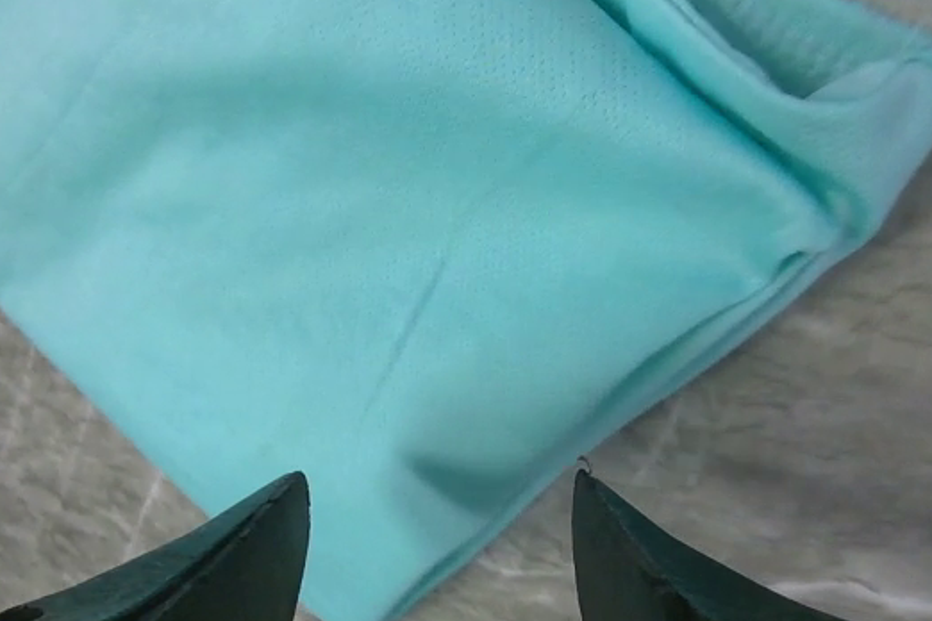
How far am I from the cloth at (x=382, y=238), measured at the fingertips?
[A] 0.060 metres [B] 0.131 metres [C] 0.631 metres [D] 0.288 metres
A
